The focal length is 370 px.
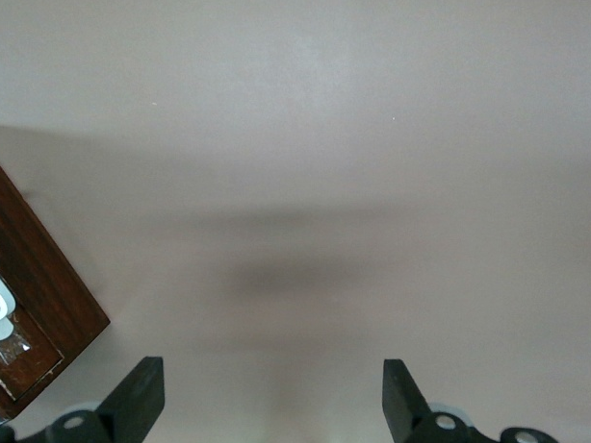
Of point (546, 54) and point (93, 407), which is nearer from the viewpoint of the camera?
point (546, 54)

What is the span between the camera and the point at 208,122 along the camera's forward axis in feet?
1.738

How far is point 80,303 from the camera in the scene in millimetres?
567

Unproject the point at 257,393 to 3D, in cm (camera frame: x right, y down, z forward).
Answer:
(-6.7, 30.3, 65.1)

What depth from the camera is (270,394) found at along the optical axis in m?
0.651

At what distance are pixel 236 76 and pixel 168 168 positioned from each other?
0.537ft

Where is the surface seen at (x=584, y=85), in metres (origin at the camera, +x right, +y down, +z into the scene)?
(0.400, -0.189, 0.514)

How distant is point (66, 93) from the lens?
0.520 metres

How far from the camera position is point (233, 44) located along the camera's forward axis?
50.3 centimetres

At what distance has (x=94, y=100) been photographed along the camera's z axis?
0.522 m

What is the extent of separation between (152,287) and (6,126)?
30.9 centimetres

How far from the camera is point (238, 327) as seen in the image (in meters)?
0.616

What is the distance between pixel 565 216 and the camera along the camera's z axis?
56.4 centimetres

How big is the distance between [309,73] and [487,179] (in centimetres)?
30.3

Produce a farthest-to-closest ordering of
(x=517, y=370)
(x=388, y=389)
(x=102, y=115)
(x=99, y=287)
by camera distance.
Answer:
(x=517, y=370), (x=99, y=287), (x=102, y=115), (x=388, y=389)

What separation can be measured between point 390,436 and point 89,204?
65.3 centimetres

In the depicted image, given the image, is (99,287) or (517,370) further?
(517,370)

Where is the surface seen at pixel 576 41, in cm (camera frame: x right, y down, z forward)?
(37.6, -24.1, 50.0)

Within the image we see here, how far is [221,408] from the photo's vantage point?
2.166ft

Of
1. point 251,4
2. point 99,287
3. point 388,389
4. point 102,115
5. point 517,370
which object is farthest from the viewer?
point 517,370

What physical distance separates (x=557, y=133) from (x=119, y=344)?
75.7 centimetres

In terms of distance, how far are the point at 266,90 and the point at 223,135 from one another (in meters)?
0.087

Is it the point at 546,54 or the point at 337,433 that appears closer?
the point at 546,54
